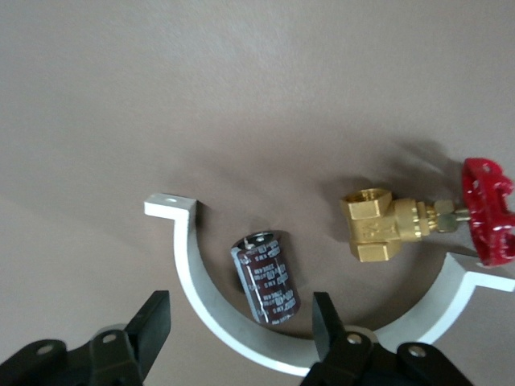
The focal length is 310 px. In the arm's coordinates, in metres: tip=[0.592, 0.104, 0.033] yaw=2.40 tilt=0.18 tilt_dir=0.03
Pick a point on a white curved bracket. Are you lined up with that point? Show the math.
White curved bracket: at (201, 305)
Going straight down, the gripper lands at: (245, 300)
Gap right in the image ≈ -0.026 m
Gap up in the image ≈ -0.007 m
Image right, in the arm's axes = (cos(yaw), sin(yaw)) = (cos(2.40), sin(2.40)) = (-0.737, 0.675)
Image up, in the arm's axes = (-sin(yaw), cos(yaw)) = (-0.675, -0.737)
Move = gap right · image right + gap up · image up = -0.026 · (-0.737, 0.675) + (-0.007) · (-0.675, -0.737) = (0.024, -0.012) m
Target = tip + move = (0.592, 0.104) + (0.024, -0.012) = (0.616, 0.092) m
Distance to move = √(0.024² + (-0.012)²) = 0.027 m
Lined up (within 0.02 m)? 0.027 ≥ 0.02, so no
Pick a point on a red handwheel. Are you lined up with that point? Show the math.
Red handwheel: at (480, 211)
Going straight down, the gripper lands at: (245, 300)
Gap right in the image ≈ 0.112 m
Gap up in the image ≈ 0.057 m
Image right, in the arm's axes = (cos(yaw), sin(yaw)) = (cos(2.40), sin(2.40)) = (-0.737, 0.675)
Image up, in the arm's axes = (-sin(yaw), cos(yaw)) = (-0.675, -0.737)
Move = gap right · image right + gap up · image up = 0.112 · (-0.737, 0.675) + 0.057 · (-0.675, -0.737) = (-0.121, 0.034) m
Target = tip + move = (0.592, 0.104) + (-0.121, 0.034) = (0.471, 0.138) m
Distance to move = √((-0.121)² + 0.034²) = 0.126 m
Lined up (within 0.02 m)? 0.126 ≥ 0.02, so no
